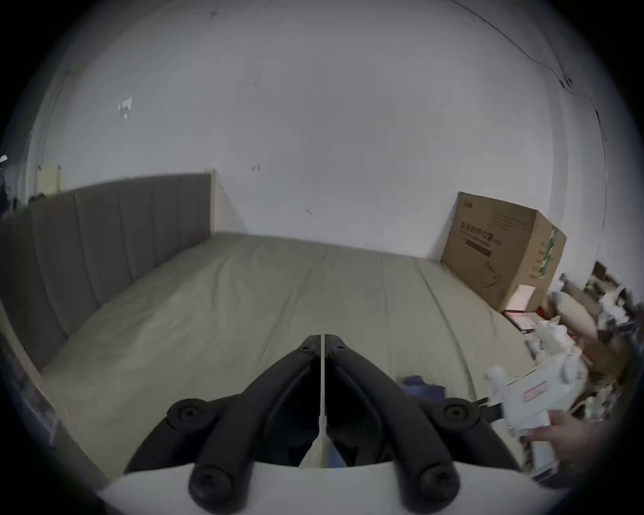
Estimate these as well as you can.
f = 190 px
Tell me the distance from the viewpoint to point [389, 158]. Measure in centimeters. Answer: The depth is 93.0 centimeters.
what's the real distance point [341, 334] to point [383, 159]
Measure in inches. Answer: approx 36.8 inches
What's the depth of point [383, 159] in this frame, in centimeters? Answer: Looks like 93.5 centimeters.
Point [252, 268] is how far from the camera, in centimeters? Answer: That's 65.1 centimeters.
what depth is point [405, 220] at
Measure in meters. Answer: Approximately 1.069 meters.
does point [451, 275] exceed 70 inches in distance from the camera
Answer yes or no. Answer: no
